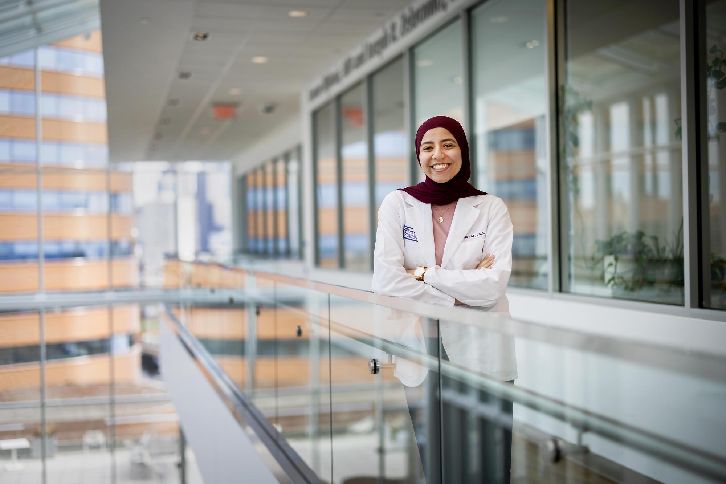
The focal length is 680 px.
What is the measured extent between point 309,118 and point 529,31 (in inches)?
253

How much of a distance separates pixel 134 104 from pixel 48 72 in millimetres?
6668

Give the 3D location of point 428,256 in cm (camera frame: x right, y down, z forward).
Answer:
(27, 6, 280)

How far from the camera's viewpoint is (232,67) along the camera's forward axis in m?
9.79

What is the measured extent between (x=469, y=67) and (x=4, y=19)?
31.9 ft

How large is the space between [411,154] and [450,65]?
1.26m

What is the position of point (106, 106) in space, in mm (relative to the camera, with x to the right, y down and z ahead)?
(-4549, -2405, 12039)

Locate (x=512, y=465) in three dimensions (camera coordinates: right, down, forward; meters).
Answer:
(0.39, 0.59, 1.79)

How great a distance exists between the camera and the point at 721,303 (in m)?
3.90

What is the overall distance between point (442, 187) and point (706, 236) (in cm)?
210

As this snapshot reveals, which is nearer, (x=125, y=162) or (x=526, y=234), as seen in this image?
(x=526, y=234)

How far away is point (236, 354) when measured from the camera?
6301 millimetres

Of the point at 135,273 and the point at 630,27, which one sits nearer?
the point at 630,27

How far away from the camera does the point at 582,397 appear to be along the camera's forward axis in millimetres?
1419

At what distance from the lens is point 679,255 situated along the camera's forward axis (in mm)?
4473

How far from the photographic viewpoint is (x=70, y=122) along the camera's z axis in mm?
17578

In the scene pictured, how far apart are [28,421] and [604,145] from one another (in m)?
14.8

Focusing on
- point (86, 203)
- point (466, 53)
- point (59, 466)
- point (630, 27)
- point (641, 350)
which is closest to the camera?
point (641, 350)

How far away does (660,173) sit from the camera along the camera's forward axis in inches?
236

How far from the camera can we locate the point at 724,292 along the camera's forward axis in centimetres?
390

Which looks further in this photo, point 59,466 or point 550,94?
point 59,466

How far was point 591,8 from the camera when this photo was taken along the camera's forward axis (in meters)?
5.16

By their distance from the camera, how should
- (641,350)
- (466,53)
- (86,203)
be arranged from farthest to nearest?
(86,203)
(466,53)
(641,350)
